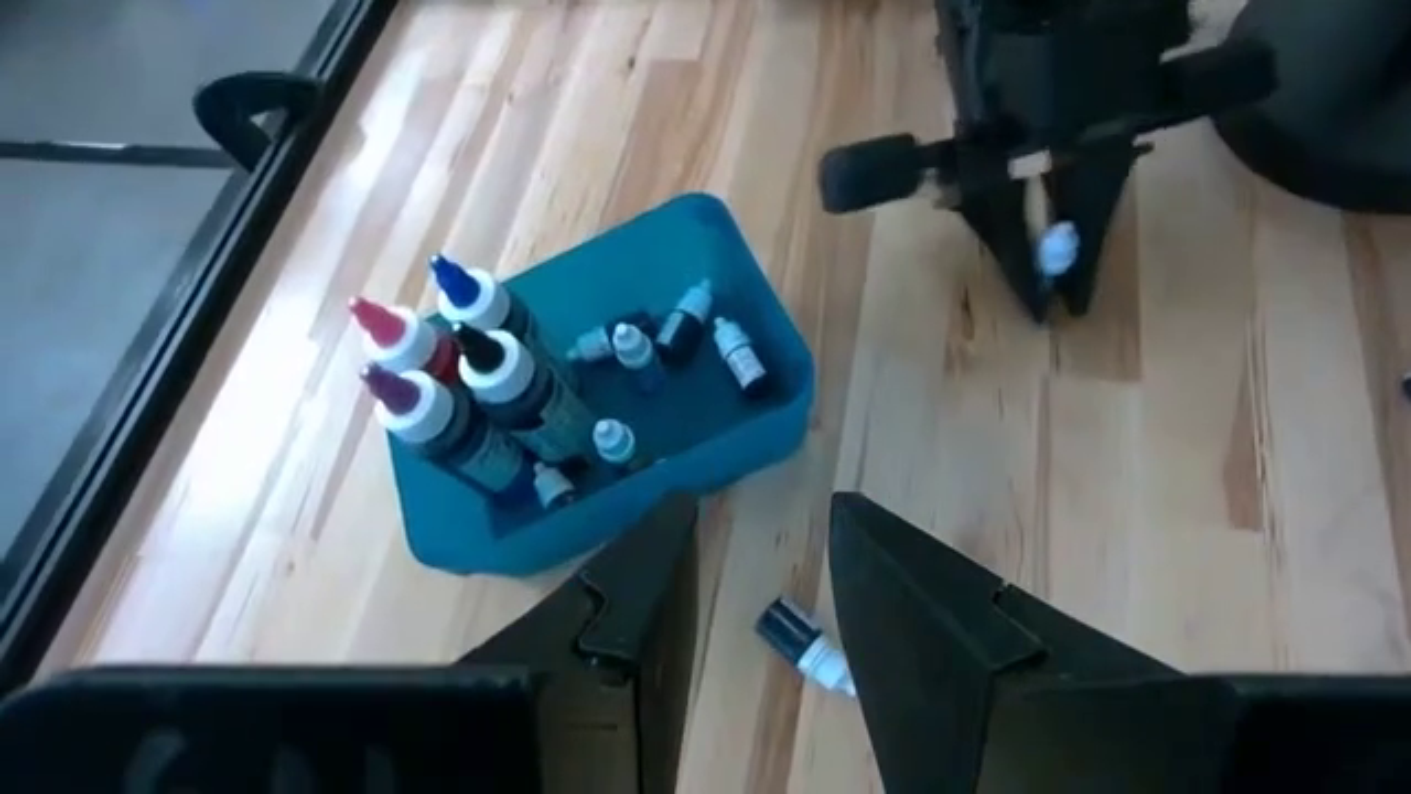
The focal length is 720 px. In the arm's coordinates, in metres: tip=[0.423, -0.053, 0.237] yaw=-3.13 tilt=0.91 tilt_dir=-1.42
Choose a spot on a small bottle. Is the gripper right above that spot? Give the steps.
Small bottle: pixel (684, 327)
Spot straight below the gripper: (830, 723)
Gap right in the image ≈ -0.058 m
Gap up in the image ≈ 0.185 m
Image right, in the arm's axes = (cos(yaw), sin(yaw)) = (cos(-3.13), sin(-3.13)) = (-1.000, -0.012)
Image up, in the arm's axes = (-sin(yaw), cos(yaw)) = (0.012, -1.000)
Move = gap right × image right + gap up × image up = -0.058 × (-1.000, -0.012) + 0.185 × (0.012, -1.000) = (0.060, -0.184) m
Target = tip + move = (0.423, -0.053) + (0.060, -0.184) = (0.483, -0.237) m
Length of the move = √(0.060² + (-0.184)²) = 0.194 m
Lined up (within 0.02 m)? 0.194 ≥ 0.02, so no
